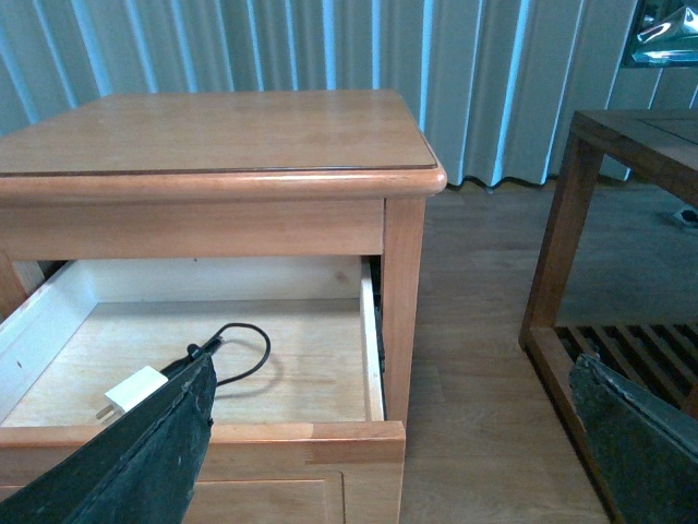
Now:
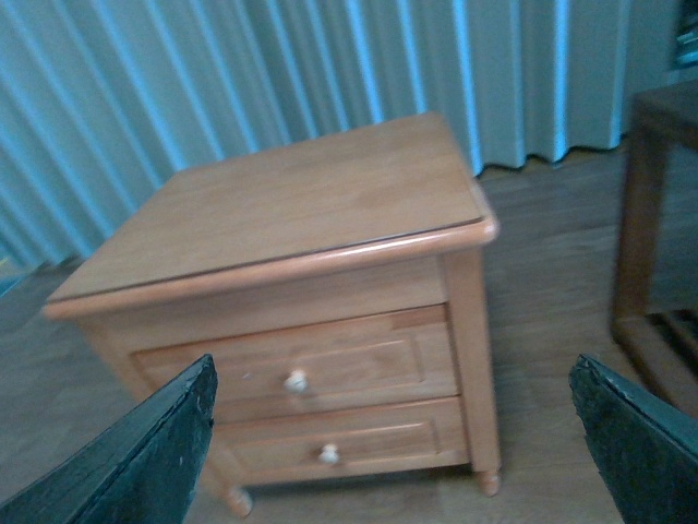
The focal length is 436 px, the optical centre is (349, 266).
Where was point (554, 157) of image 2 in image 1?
[489, 183]
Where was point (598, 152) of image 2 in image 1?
[528, 186]
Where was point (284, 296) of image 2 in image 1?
[211, 218]
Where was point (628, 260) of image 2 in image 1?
[548, 271]
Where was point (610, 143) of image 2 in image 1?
[541, 179]
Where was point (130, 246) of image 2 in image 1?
[36, 143]
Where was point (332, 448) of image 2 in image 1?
hidden
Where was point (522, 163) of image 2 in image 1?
[460, 182]
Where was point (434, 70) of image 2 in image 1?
[394, 74]
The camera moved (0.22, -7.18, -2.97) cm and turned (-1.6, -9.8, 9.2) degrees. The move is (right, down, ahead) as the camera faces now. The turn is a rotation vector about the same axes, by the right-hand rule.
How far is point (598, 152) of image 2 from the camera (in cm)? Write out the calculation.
Same point in image 1: (528, 186)
Lens distortion: small
Corrected for the turn = (528, 186) rotated by (1.6, 9.8, -9.2) degrees = (606, 129)
Shift in y = 129 - 152 = -23 px
Pixels from centre = 129 - 266 = -137 px
Depth = (focal length · move down - pixels from centre · move ahead) / shift = (436 · (-7.18) - (-137) · (-2.97)) / (-23) = (-3130.48 - 406.89) / (-23) = -3537.37 / (-23) = 153.8 cm
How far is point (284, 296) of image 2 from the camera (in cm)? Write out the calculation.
Same point in image 1: (211, 218)
Lens distortion: small
Corrected for the turn = (211, 218) rotated by (1.6, 9.8, -9.2) degrees = (282, 224)
Shift in y = 224 - 296 = -72 px
Pixels from centre = 224 - 266 = -42 px
Depth = (focal length · move down - pixels from centre · move ahead) / shift = (436 · (-7.18) - (-42) · (-2.97)) / (-72) = (-3130.48 - 124.74) / (-72) = -3255.22 / (-72) = 45.2 cm
